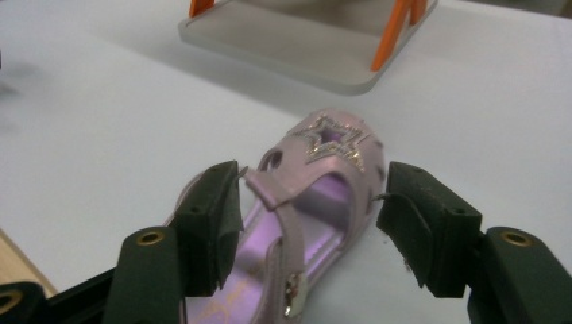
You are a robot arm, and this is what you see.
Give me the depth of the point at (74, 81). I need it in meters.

approximately 0.295 meters

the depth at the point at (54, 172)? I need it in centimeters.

approximately 21.9 centimeters

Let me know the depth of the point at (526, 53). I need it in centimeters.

approximately 29.8 centimeters

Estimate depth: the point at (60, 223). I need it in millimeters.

approximately 191 millimeters

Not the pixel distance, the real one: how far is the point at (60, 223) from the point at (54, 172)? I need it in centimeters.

approximately 5.0 centimeters

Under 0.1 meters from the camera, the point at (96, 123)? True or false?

false

